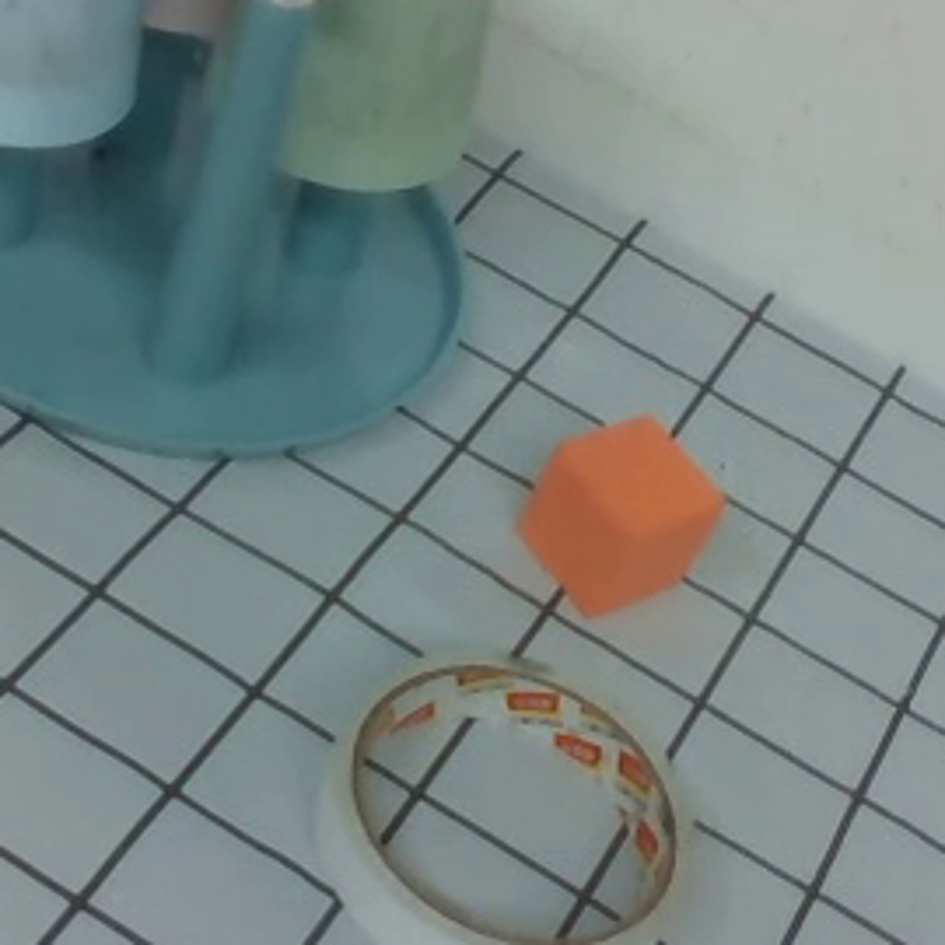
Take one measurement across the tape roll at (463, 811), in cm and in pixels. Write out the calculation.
Actual span ≈ 8.8 cm
Edges: (345, 743), (663, 927)
Apparent span = √((663 - 345)² + (927 - 743)²) = 367 px
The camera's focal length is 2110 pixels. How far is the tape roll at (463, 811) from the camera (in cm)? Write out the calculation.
Depth = focal length · actual span / apparent span = 2110 · 8.8 / 367 = 50.6 cm
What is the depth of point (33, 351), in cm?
58.7
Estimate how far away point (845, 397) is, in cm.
68.5
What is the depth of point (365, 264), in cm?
65.1
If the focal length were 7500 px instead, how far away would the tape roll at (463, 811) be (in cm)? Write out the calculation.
Depth = focal length · actual span / apparent span = 7500 · 8.8 / 367 = 179.8 cm
